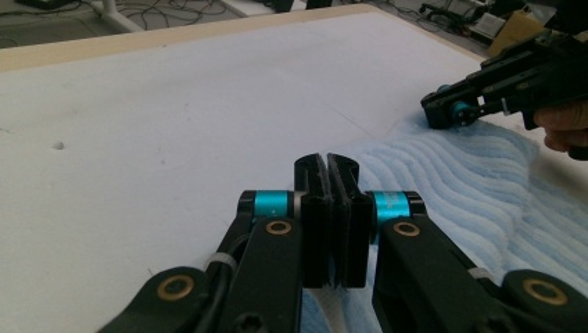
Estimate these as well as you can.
1. At what distance from the camera does point (556,214) appear? Use cm.
Roughly 22.5 cm from the viewpoint.
2. At what distance from the camera does point (168,29) appear? Use cm.
Roughly 31.4 cm from the viewpoint.
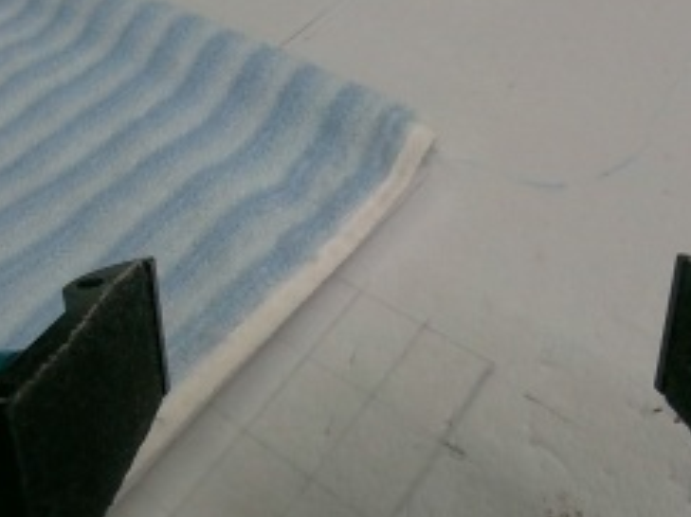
3. At what distance from the camera does point (530,18) appear? Use cm.
Roughly 24.4 cm from the viewpoint.
4. At what distance from the camera does point (672,24) appear? Use cm.
Roughly 23.9 cm from the viewpoint.
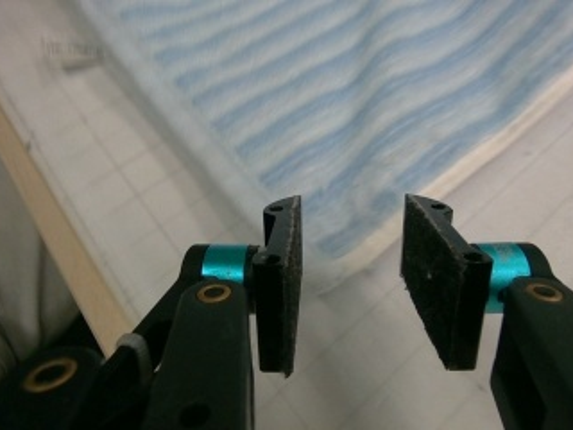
5. At what distance from the camera does point (205,171) appear? Use cm.
Roughly 16.7 cm from the viewpoint.
6. At what distance from the camera does point (162,255) appear? Use cm.
Roughly 14.9 cm from the viewpoint.
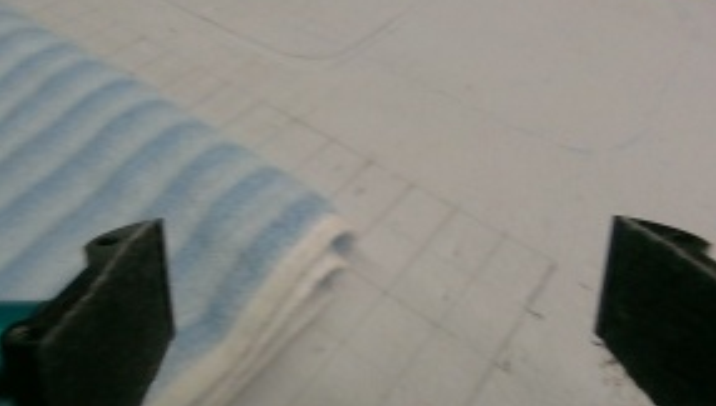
7. At what distance from the camera does point (146,189) appear? Use cm.
Roughly 18.6 cm from the viewpoint.
8. At what distance from the camera does point (201,209) appear? Use cm.
Roughly 18.0 cm from the viewpoint.
